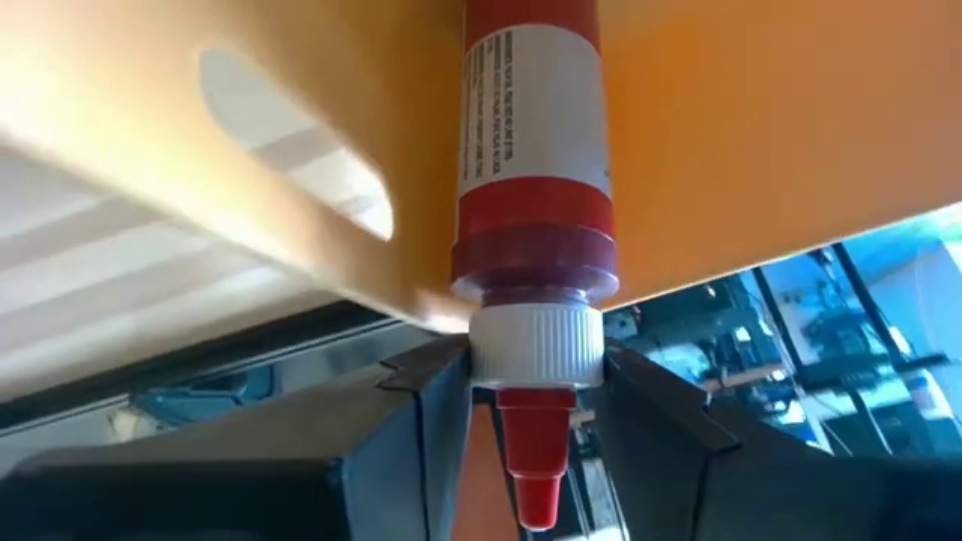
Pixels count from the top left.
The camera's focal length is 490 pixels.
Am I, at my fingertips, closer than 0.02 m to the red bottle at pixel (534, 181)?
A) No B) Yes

A

